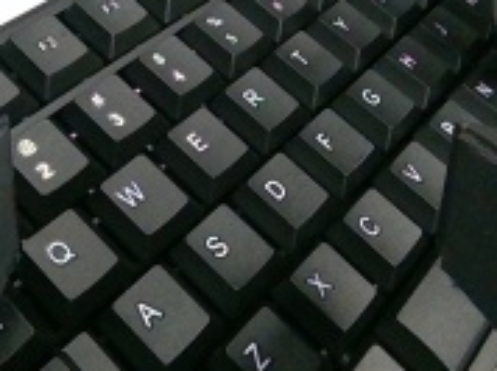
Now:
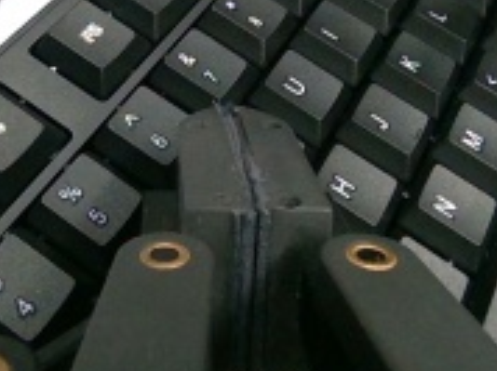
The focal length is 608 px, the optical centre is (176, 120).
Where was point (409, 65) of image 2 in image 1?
[470, 1]
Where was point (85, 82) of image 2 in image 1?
out of view
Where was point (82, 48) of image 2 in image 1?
out of view
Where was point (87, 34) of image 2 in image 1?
out of view
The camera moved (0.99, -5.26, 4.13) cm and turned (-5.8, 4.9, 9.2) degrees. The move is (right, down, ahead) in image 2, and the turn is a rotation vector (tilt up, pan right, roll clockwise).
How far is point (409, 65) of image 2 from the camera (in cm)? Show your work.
Match in image 1: (470, 1)
Lens distortion: small
Corrected for the turn = (470, 1) rotated by (5.8, -4.9, -9.2) degrees = (389, -100)
Disparity in y = -100 - 65 = -165 px
Pixels from centre = -100 - 120 = -220 px
Depth = (focal length * move down - pixels from centre * move ahead) / disparity = (608 * (-5.26) - (-220) * 4.13) / (-165) = (-3198.08 - (-908.6)) / (-165) = -2289.48 / (-165) = 13.9 cm
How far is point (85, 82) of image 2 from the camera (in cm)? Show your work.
Match in image 1: out of view, so can't triangulate
Estimated depth: about 12.3 cm
